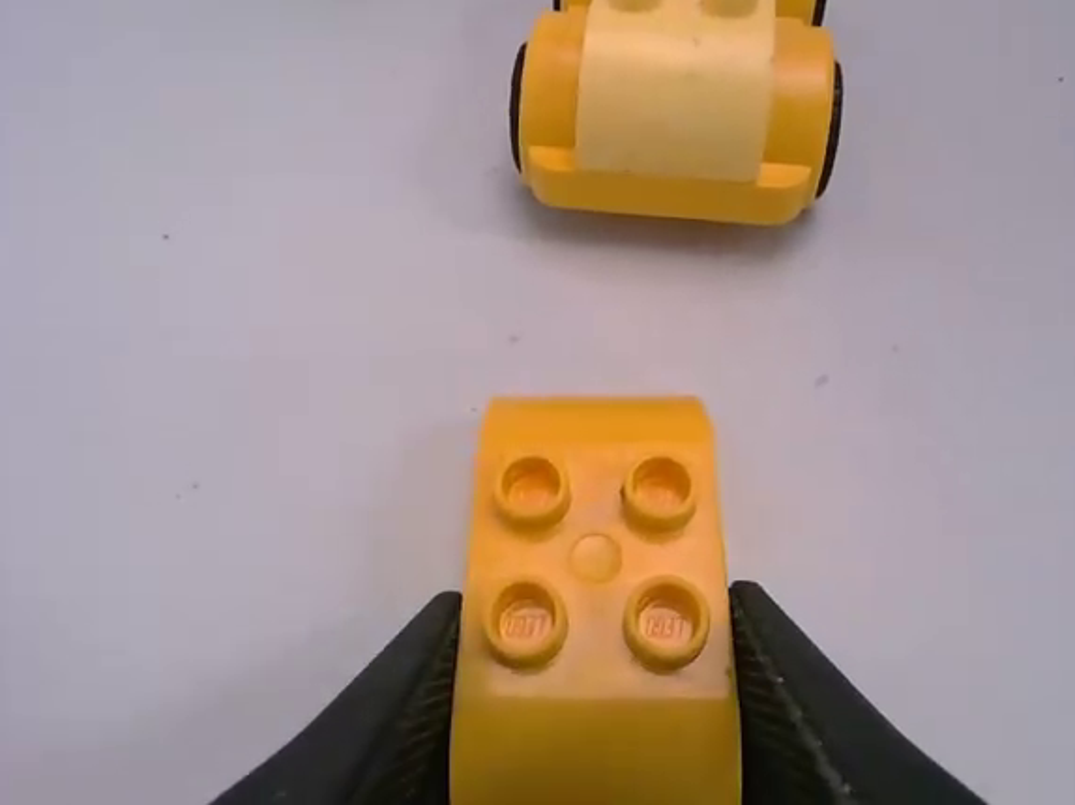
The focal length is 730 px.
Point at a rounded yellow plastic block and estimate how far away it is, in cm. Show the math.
Position in the image: (592, 682)
Edges: (463, 601), (727, 601)
Size in pixels = 727 - 463 = 264 px
Physical size ~ 3.2 cm
Depth = focal length * physical size / size in pixels = 730 * 3.2 / 264 = 8.8 cm
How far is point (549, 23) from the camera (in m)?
0.133
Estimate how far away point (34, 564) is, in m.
0.113
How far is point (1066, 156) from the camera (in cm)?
16.3
